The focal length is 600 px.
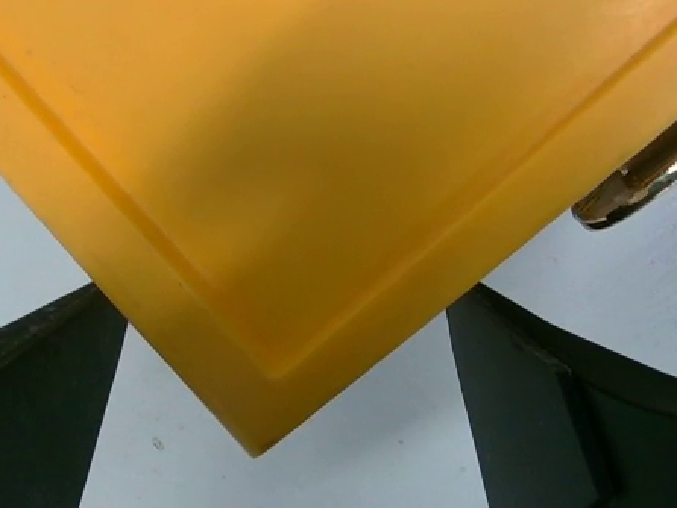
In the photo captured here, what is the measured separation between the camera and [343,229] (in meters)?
0.10

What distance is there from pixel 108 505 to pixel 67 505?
0.726 feet

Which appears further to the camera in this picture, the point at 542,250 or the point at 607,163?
the point at 542,250

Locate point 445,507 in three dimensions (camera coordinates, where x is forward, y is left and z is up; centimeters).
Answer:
(26.3, -4.6, -10.9)

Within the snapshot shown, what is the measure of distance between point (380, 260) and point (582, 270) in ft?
0.50

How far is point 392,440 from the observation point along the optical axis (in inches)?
10.29

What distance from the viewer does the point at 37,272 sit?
0.941 ft

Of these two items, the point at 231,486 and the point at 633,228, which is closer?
the point at 633,228

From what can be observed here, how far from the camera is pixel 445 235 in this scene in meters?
0.10

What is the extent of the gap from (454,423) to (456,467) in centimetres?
2.0

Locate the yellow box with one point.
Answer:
[319, 82]

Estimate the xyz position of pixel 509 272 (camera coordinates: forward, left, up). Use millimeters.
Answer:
(234, -66, -7)

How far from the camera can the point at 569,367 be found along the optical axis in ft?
0.29

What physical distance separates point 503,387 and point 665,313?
142 mm

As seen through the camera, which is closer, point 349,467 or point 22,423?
point 22,423

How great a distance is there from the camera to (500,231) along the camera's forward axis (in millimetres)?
98

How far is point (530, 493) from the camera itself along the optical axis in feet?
0.33

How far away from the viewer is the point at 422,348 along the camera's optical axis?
24.8 cm
